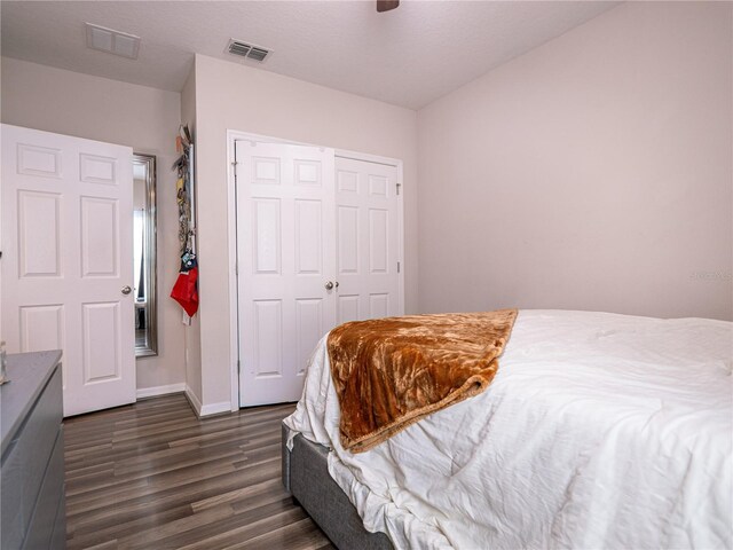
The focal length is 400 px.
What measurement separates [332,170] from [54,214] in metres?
2.12

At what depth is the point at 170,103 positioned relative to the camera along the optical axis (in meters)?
3.57

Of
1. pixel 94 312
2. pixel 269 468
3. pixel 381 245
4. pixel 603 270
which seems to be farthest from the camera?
pixel 381 245

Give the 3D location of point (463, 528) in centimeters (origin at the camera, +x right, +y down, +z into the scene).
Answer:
(24, 64, 100)

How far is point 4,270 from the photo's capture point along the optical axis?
8.87 ft

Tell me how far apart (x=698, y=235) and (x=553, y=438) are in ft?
6.47

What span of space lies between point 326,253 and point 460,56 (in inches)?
73.9

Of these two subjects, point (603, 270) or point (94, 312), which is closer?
point (603, 270)

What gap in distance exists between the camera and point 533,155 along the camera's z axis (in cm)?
297

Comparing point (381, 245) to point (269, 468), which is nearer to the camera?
point (269, 468)

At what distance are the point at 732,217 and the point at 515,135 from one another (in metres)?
1.49

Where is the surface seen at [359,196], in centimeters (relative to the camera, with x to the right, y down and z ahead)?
(-7, -73, 375)

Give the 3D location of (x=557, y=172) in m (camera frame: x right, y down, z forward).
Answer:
(1.34, -0.72, 2.82)

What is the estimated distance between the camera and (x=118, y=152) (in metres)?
3.20

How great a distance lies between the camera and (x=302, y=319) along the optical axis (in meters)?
3.37

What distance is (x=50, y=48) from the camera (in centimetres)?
285

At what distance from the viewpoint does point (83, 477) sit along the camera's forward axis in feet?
6.88

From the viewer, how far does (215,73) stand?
3057 mm

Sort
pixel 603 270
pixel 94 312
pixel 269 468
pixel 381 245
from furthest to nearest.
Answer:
pixel 381 245, pixel 94 312, pixel 603 270, pixel 269 468

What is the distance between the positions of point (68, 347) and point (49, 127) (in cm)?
170

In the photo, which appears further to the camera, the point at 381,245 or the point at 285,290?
the point at 381,245

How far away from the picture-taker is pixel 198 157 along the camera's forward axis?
3012mm

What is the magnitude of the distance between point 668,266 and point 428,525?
207 cm
